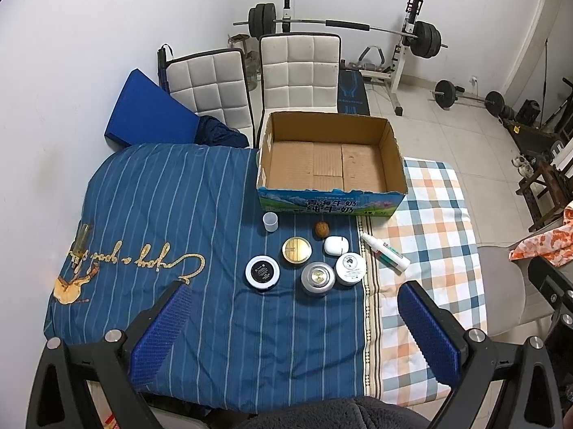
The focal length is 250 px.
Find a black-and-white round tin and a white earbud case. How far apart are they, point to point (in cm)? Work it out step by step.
Black-and-white round tin: pixel (263, 272), depth ≈ 50.2 cm
White earbud case: pixel (335, 246), depth ≈ 53.5 cm
Difference in the image plane ≈ 16.2 cm
Depth difference = 53.5 - 50.2 = 3.3 cm
Total distance = √(difference in the image plane² + depth difference²) = √(16.2² + 3.3²) = 16.5 cm
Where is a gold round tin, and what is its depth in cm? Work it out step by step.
Location: (297, 250)
Edge pixels: (282, 250), (311, 250)
Size in pixels = 311 - 282 = 29 px
Actual size ≈ 6.3 cm
Depth = focal length × actual size / size in pixels = 250 × 6.3 / 29 = 54.3 cm
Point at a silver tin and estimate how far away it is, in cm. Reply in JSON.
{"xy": [318, 279], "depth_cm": 47.5}
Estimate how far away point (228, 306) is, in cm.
47.9
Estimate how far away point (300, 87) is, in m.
1.146
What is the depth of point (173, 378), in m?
0.385
